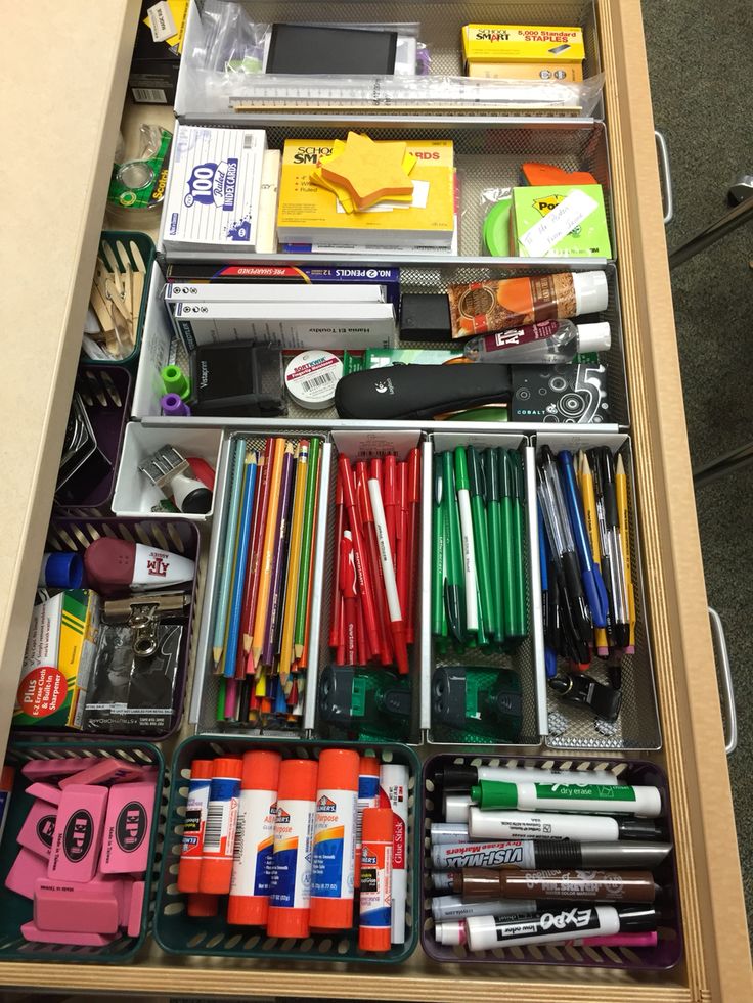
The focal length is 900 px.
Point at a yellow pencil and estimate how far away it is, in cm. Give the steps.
Position in the image: (294, 562)
Endpoints: (283, 683), (304, 440)
Apparent size = √((304 − 283)² + (683 − 440)²) = 244 px
True size ≈ 17.7 cm
Distance from the camera = focal length × true size ÷ apparent size = 900 × 17.7 ÷ 244 = 65.3 cm
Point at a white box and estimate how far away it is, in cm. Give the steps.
Position in the image: (288, 323)
Endpoints: (175, 321), (394, 325)
Apparent size = √((394 − 175)² + (325 − 321)²) = 219 px
True size ≈ 17.3 cm
Distance from the camera = focal length × true size ÷ apparent size = 900 × 17.3 ÷ 219 = 71.1 cm
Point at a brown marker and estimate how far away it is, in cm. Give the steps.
Position in the image: (554, 883)
Endpoints: (449, 879), (654, 885)
Apparent size = √((654 − 449)² + (885 − 879)²) = 205 px
True size ≈ 12.7 cm
Distance from the camera = focal length × true size ÷ apparent size = 900 × 12.7 ÷ 205 = 55.8 cm
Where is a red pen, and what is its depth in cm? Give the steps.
Position in the image: (360, 558)
Endpoints: (344, 456), (374, 652)
Apparent size = √((374 − 344)² + (652 − 456)²) = 198 px
True size ≈ 14.6 cm
Distance from the camera = focal length × true size ÷ apparent size = 900 × 14.6 ÷ 198 = 66.4 cm
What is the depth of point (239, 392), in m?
0.708
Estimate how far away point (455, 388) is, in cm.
68.8
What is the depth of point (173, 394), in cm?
71.1
